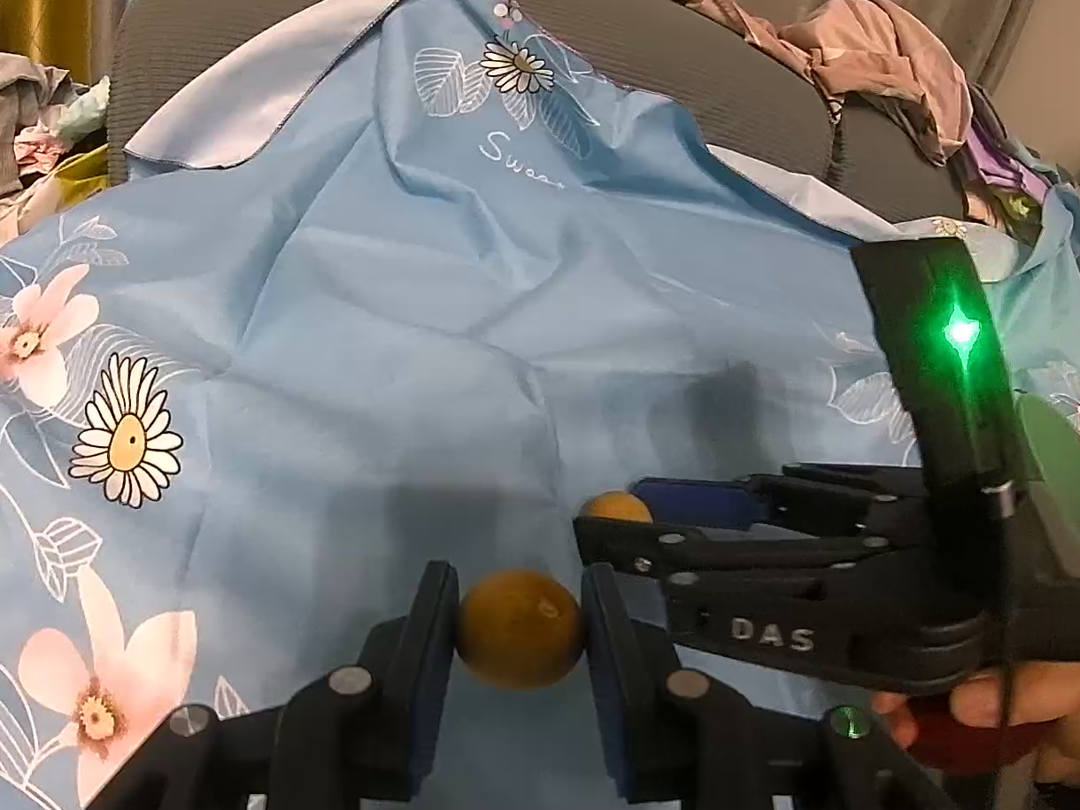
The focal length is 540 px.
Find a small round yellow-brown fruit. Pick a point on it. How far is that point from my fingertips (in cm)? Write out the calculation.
Where the fingertips would meet: pixel (524, 585), depth ≈ 13.1 cm
Small round yellow-brown fruit: pixel (520, 642), depth ≈ 10.1 cm
Ahead = object depth - fingertip depth = 10.1 - 13.1 = -3.0 cm
Right of the fingertips ≈ -0.1 cm
Down from the fingertips ≈ 0.4 cm
Straight-line distance = √(ahead² + right² + down²) = √((-3.0)² + (-0.1)² + 0.4²) = 3.0 cm
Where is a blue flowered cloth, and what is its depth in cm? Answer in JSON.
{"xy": [366, 326], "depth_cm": 22.0}
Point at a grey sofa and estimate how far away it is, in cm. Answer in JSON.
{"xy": [755, 87], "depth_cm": 44.3}
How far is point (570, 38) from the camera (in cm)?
36.8
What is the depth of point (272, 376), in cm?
20.7
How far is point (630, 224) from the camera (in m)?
0.407
